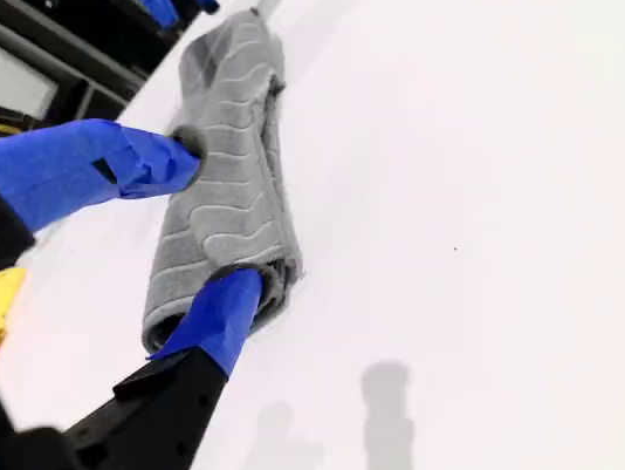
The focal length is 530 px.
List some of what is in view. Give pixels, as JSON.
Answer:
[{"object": "towel", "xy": [227, 175]}]

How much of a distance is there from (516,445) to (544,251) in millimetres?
57

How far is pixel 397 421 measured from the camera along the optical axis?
0.172 meters

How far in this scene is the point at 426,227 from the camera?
204 mm

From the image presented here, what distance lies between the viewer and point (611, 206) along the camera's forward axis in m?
0.154

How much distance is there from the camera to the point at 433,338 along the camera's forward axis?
6.97 inches

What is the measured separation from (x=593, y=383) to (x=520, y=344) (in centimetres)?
2.2

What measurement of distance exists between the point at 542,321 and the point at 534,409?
25 millimetres

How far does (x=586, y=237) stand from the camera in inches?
6.13

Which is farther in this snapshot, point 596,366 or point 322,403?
point 322,403

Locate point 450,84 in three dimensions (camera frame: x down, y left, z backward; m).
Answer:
(-0.066, -0.061, -0.234)

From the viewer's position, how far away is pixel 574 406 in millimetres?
137

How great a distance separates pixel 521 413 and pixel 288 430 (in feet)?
0.292

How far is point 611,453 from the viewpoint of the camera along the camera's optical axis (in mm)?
127

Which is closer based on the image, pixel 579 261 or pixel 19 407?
pixel 579 261

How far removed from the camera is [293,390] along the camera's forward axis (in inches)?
8.29

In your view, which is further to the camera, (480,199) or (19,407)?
(19,407)

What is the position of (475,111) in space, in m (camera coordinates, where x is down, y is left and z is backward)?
(-0.050, -0.066, -0.214)
